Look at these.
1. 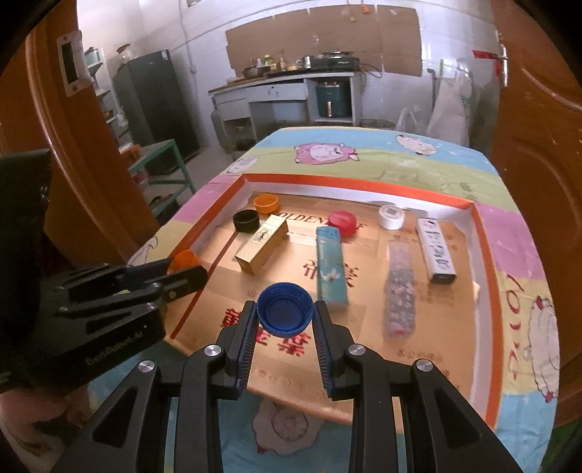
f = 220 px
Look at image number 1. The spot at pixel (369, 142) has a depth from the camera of 39 cm.
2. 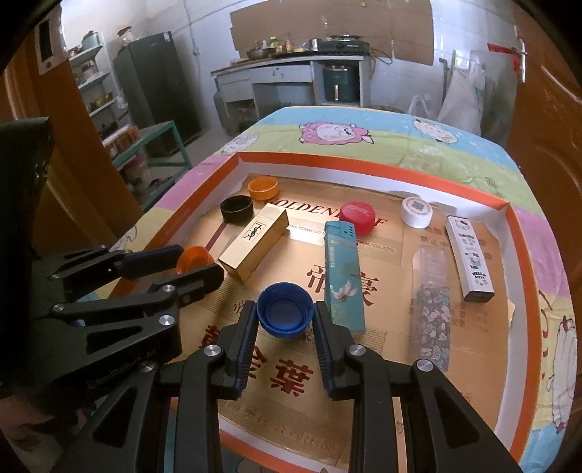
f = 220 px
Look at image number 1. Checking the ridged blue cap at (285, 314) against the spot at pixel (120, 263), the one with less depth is the ridged blue cap at (285, 314).
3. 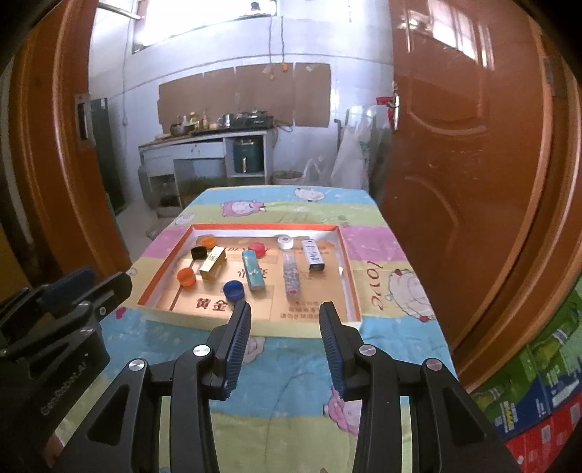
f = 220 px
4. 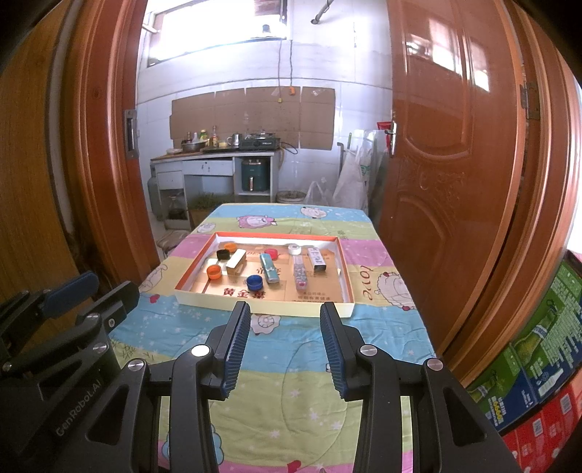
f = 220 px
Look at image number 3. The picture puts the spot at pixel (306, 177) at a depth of 138 cm.
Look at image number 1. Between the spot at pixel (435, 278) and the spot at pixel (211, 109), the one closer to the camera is the spot at pixel (435, 278).
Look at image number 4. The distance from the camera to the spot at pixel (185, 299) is 35 cm.
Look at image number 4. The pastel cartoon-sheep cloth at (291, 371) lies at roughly 26 cm from the camera.
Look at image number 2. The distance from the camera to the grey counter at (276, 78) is 126 cm.
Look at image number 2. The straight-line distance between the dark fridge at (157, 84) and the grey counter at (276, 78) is 146 cm.
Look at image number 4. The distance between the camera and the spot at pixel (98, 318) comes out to 8 cm.
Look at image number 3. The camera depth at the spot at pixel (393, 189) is 97 cm.
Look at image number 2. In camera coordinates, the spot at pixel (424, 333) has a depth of 10 cm.
